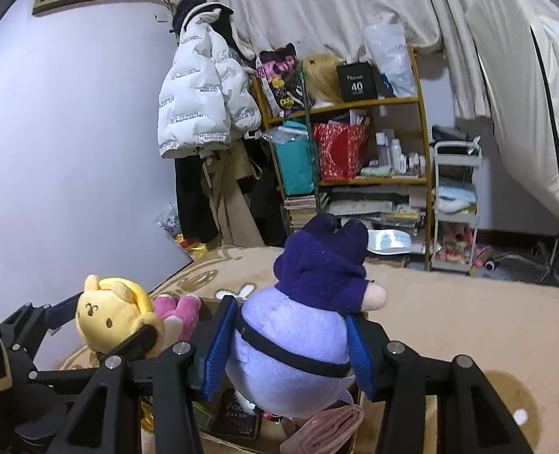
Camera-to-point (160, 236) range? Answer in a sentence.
Point (160, 236) has a depth from the camera of 1.239 metres.
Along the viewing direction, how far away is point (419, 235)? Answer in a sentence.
Relative to the camera, point (419, 235) sits at a depth of 0.956 metres.
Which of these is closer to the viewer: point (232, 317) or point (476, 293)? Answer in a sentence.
Comparing point (232, 317) with point (476, 293), the nearer to the camera is point (232, 317).
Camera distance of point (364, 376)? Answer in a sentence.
In camera coordinates, point (364, 376) has a depth of 0.067 metres.
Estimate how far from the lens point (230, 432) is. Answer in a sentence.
The distance between the lens and point (230, 432) is 0.185 metres.
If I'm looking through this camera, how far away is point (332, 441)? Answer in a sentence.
The camera's distance to point (332, 441) comes out to 0.089 metres.
